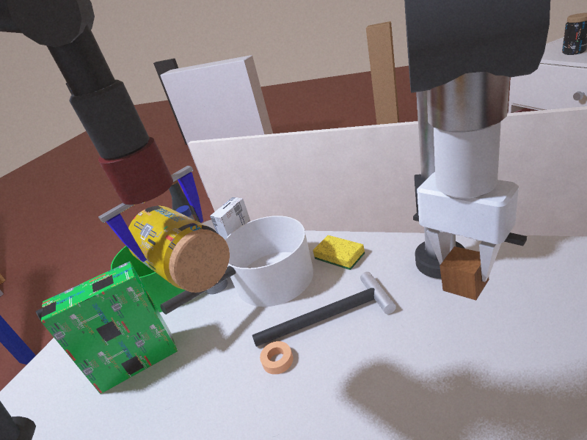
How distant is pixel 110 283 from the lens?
2.356ft

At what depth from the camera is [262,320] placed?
851 mm

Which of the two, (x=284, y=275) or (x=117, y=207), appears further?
(x=284, y=275)

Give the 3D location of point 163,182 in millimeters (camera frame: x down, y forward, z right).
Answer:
(-41, 432, -144)

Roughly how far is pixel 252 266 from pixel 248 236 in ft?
0.265

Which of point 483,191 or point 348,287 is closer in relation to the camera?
point 483,191

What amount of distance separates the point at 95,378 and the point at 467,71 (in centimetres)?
81.2

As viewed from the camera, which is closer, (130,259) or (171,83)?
(130,259)

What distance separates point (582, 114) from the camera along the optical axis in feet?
3.167

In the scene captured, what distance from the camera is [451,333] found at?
2.353 ft

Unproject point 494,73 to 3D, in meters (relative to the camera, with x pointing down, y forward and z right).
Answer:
(-0.108, 0.289, 0.148)

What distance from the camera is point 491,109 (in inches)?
11.95

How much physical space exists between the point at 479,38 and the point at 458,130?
0.071 metres

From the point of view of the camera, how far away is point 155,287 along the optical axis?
35.70 inches

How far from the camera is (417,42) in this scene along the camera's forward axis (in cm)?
27.7

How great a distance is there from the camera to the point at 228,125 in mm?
2492

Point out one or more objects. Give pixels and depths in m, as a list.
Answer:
- box (109, 327): 0.734 m
- sponge (339, 251): 0.942 m
- hammer (330, 311): 0.800 m
- block (462, 273): 0.408 m

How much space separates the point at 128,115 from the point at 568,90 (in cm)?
140.8
